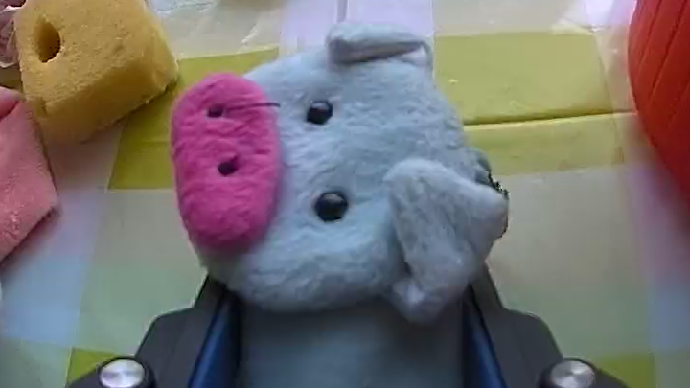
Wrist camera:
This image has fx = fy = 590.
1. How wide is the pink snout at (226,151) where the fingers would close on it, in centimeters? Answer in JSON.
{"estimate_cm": 2.0}
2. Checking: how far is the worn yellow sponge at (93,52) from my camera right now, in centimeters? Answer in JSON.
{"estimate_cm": 18.6}
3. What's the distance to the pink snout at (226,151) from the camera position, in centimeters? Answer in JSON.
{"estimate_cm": 10.4}
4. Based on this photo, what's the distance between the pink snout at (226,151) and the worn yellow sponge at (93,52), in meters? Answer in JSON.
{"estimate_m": 0.108}
